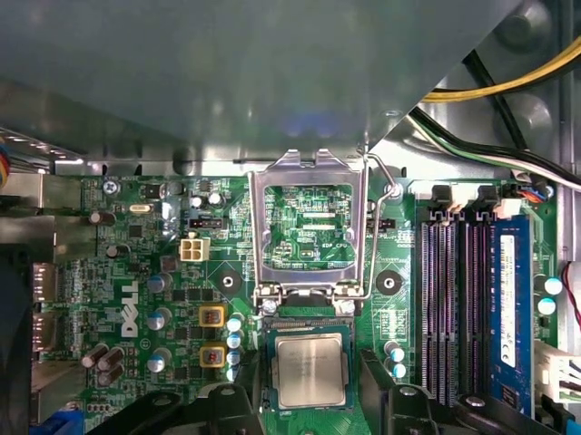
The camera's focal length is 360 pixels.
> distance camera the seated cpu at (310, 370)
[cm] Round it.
The camera sees the seated cpu at (310, 370) at a depth of 16 cm.
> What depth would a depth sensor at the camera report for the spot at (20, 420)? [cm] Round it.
Seen from the camera, the spot at (20, 420) lies at a depth of 11 cm.
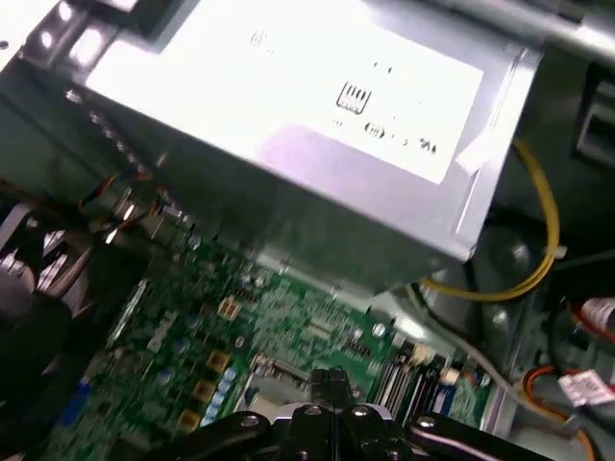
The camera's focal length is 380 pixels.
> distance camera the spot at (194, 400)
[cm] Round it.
The camera sees the spot at (194, 400) at a depth of 22 cm.
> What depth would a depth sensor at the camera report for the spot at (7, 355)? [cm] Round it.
Seen from the camera, the spot at (7, 355) lies at a depth of 13 cm.
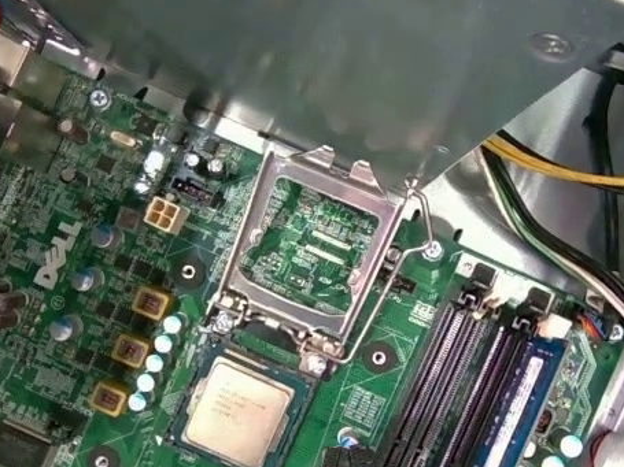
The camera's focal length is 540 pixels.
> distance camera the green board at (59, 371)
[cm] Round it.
The camera sees the green board at (59, 371) at a depth of 19 cm.
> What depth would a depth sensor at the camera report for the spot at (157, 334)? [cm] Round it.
Seen from the camera, the spot at (157, 334) lies at a depth of 19 cm.
